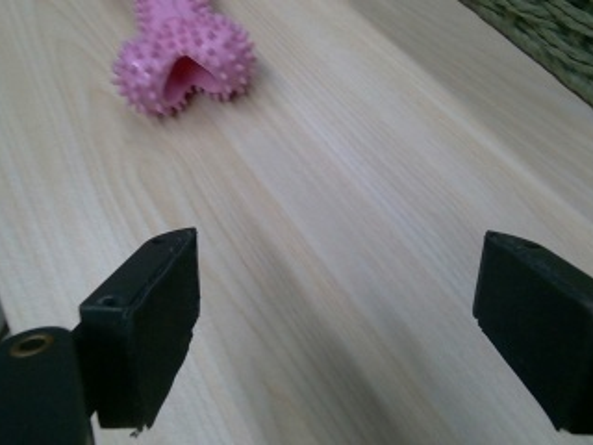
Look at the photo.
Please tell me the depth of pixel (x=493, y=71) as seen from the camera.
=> 17.6 cm
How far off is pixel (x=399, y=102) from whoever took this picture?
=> 17.3 cm
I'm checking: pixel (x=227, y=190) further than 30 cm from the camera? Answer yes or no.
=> No
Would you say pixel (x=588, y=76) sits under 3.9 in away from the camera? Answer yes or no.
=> No
